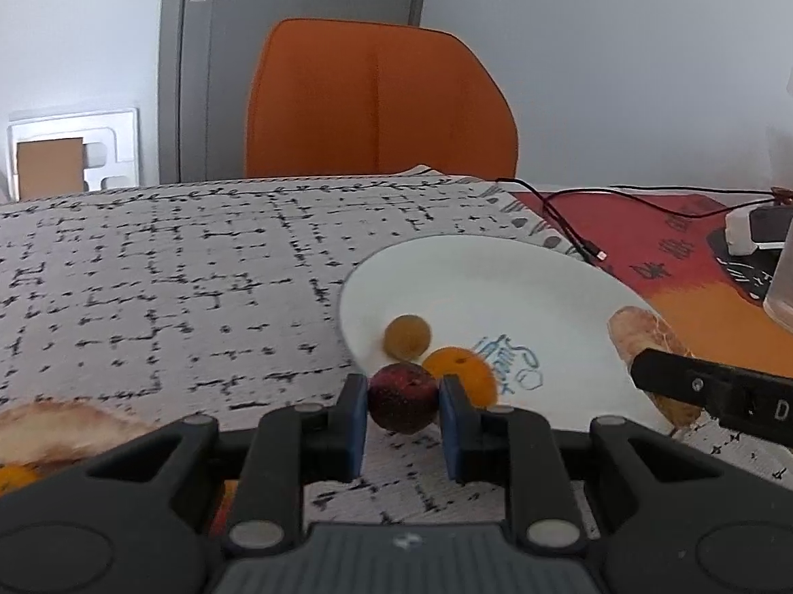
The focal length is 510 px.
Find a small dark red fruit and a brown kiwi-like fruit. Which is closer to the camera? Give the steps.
Small dark red fruit: at (401, 390), depth ≈ 13.6 cm
Brown kiwi-like fruit: at (409, 332), depth ≈ 27.2 cm
Depths: 13.6 < 27.2
Answer: small dark red fruit
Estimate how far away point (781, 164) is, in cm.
64.6
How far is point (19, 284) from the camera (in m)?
0.276
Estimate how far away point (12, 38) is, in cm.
107.7
